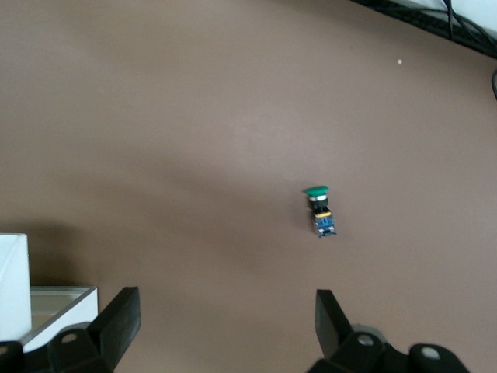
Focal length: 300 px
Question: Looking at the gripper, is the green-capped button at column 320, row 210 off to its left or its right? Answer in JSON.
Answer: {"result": "right"}

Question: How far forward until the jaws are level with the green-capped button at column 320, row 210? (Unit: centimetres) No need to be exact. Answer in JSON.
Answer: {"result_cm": 31}

